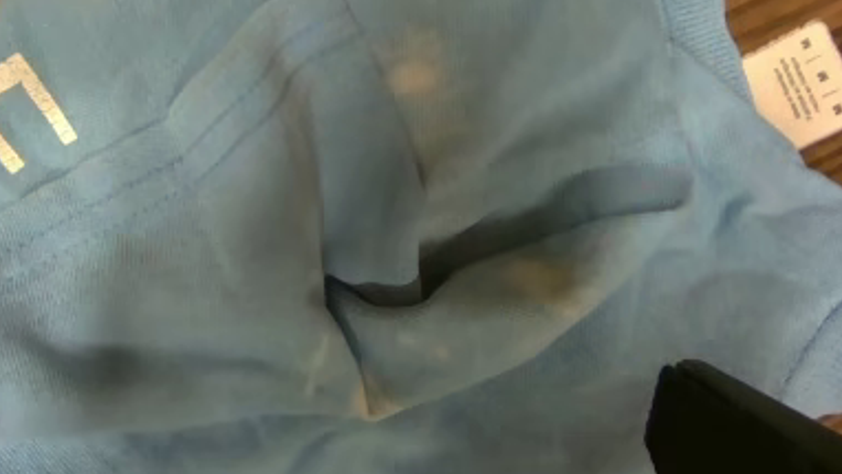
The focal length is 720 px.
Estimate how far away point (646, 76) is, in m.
0.156
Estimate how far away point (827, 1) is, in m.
0.168
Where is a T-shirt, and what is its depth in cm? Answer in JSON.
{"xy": [320, 190], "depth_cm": 15.6}
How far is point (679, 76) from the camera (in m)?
0.161
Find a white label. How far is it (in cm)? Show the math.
Location: (796, 69)
Opposite edges: (778, 41), (826, 135)
Apparent size = sqrt((826 - 778)**2 + (135 - 41)**2) = 106 px
Physical size ~ 2.6 cm
Distance from the camera = focal length * physical size / apparent size = 720 * 2.6 / 106 = 17.7 cm
